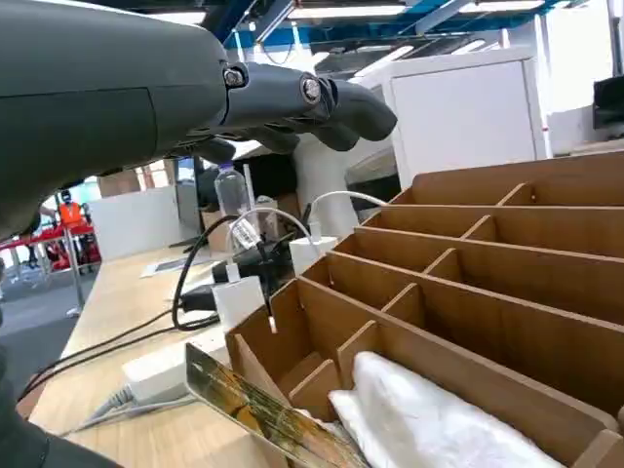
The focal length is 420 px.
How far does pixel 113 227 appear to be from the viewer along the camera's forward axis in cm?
143.6

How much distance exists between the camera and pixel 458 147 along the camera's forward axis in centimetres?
46.1

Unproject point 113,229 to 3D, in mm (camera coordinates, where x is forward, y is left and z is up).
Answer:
(1436, 703, 15)

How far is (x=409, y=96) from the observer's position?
0.431 meters

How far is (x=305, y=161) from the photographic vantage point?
96.2cm

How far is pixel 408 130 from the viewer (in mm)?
435

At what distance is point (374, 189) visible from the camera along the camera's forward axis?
59.3 centimetres

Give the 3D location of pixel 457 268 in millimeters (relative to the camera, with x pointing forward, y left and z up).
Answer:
(193, -65, -16)

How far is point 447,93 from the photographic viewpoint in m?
0.449

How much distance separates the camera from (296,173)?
1.053m

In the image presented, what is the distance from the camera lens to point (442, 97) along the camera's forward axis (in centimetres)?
44.7

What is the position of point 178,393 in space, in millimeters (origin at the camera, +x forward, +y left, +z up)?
(324, 106, -127)
